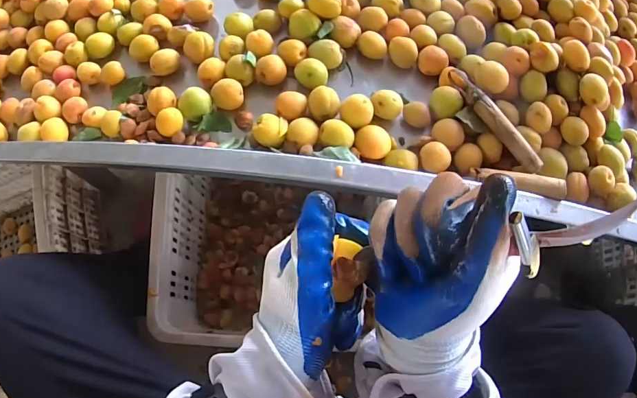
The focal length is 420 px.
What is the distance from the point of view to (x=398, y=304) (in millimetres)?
258

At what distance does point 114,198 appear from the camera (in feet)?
2.822

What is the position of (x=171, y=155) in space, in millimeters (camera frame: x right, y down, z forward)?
(-158, -50, 439)

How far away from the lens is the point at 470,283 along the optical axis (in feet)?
0.694

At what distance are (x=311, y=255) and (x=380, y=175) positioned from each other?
0.562 ft

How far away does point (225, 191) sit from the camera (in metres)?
0.865

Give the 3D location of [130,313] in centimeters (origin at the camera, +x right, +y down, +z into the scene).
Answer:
(-25.6, 15.5, 52.2)

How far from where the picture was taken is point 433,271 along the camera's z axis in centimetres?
23.5

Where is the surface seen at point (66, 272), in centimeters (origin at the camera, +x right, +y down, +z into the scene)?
(-29.2, 8.1, 42.3)

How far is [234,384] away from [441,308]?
0.491ft

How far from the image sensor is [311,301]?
0.267 meters

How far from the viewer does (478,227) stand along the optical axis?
207 millimetres

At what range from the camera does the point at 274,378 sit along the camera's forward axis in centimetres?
26.1

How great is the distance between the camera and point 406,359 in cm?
25.7
